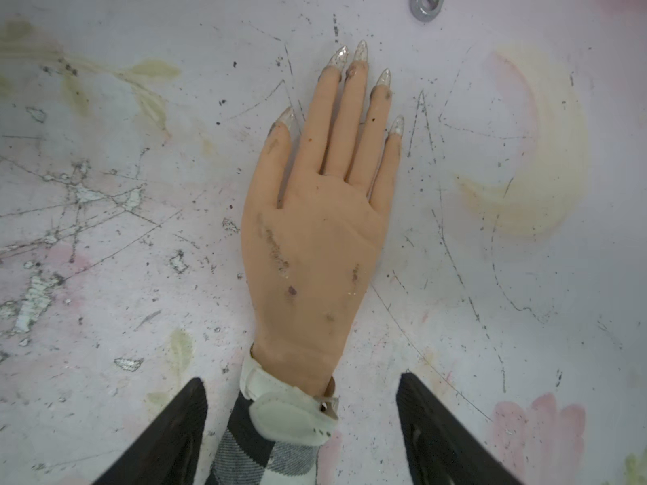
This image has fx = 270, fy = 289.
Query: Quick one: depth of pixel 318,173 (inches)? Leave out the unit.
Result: 6.5
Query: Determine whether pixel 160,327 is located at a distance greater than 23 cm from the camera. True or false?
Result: false
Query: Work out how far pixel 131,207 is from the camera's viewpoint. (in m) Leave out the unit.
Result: 0.155
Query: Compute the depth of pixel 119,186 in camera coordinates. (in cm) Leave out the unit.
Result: 15.2
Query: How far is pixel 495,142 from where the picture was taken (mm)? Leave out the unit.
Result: 235
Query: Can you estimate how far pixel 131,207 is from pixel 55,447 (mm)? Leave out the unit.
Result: 134
